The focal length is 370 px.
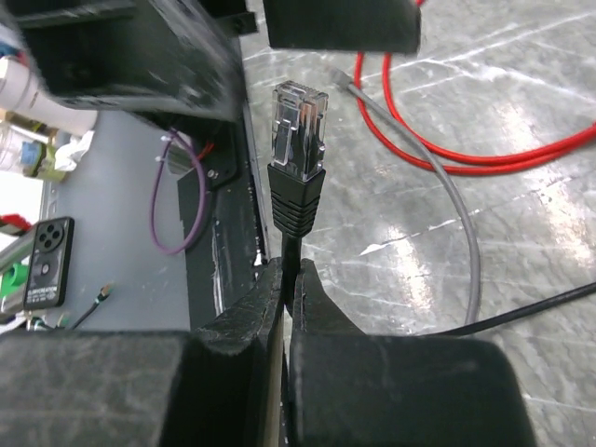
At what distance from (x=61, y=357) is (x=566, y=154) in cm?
32.5

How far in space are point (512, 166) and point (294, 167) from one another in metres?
0.241

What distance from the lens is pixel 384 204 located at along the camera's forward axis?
34.1 centimetres

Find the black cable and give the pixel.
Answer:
(291, 244)

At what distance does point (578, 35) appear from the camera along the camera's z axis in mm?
283

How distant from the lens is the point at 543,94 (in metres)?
0.287

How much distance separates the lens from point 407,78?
0.360 meters

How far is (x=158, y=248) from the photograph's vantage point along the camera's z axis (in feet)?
1.667

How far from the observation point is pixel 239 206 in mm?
442

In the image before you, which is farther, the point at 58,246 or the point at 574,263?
the point at 58,246

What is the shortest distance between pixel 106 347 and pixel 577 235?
0.302 meters

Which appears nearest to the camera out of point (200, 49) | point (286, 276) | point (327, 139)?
point (200, 49)

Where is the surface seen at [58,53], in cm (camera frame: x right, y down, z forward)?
(-7.5, -5.1, 11.0)

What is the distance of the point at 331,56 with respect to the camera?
0.424m

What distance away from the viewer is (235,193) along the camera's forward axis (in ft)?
1.483

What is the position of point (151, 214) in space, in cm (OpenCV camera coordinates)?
(-22.5, -1.0, 53.6)

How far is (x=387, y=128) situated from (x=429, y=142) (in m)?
0.048

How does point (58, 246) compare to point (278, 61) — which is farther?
point (58, 246)
